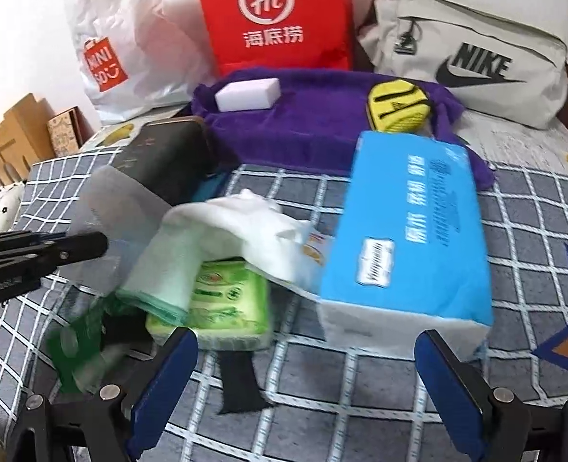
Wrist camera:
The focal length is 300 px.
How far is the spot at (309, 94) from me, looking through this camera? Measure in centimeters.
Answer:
It's roughly 40.1 centimeters from the lens.
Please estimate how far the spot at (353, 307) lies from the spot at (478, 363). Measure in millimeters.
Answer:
Approximately 94 millimeters.
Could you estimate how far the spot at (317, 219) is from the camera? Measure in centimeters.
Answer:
That's 24.1 centimeters.
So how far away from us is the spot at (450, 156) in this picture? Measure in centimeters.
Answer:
Around 18.3 centimeters.
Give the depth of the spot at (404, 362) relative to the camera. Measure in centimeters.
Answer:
It's roughly 15.0 centimeters from the lens.
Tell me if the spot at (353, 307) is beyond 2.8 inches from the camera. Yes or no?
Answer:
yes
